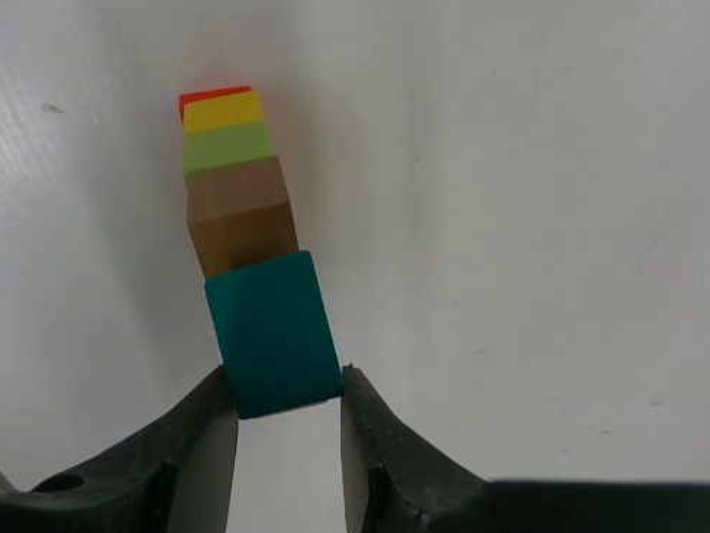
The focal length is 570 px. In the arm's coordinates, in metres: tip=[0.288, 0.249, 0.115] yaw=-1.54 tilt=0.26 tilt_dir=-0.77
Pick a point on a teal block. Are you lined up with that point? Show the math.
Teal block: pixel (267, 306)
Going straight down, the gripper lands at: (288, 378)
Gap right in the picture ≈ -0.004 m
Gap up in the picture ≈ 0.026 m
Picture right, in the arm's axes = (cos(yaw), sin(yaw)) = (cos(-1.54), sin(-1.54)) = (0.031, -1.000)
Picture up, in the arm's axes = (-sin(yaw), cos(yaw)) = (1.000, 0.031)
Move = gap right * picture right + gap up * picture up = -0.004 * (0.031, -1.000) + 0.026 * (1.000, 0.031) = (0.026, 0.005) m
Target = tip + move = (0.288, 0.249) + (0.026, 0.005) = (0.314, 0.254) m
Length of the move = sqrt(0.026^2 + 0.005^2) = 0.026 m
Lined up (within 0.02 m)? 0.026 >= 0.02, so no
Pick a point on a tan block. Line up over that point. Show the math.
Tan block: pixel (242, 226)
Going straight down, the gripper lands at: (288, 378)
Gap right in the picture ≈ -0.008 m
Gap up in the picture ≈ 0.039 m
Picture right, in the arm's axes = (cos(yaw), sin(yaw)) = (cos(-1.54), sin(-1.54)) = (0.031, -1.000)
Picture up, in the arm's axes = (-sin(yaw), cos(yaw)) = (1.000, 0.031)
Move = gap right * picture right + gap up * picture up = -0.008 * (0.031, -1.000) + 0.039 * (1.000, 0.031) = (0.039, 0.009) m
Target = tip + move = (0.288, 0.249) + (0.039, 0.009) = (0.327, 0.258) m
Length of the move = sqrt(0.039^2 + 0.009^2) = 0.040 m
Lined up before the move (within 0.02 m)? 0.040 >= 0.02, so no
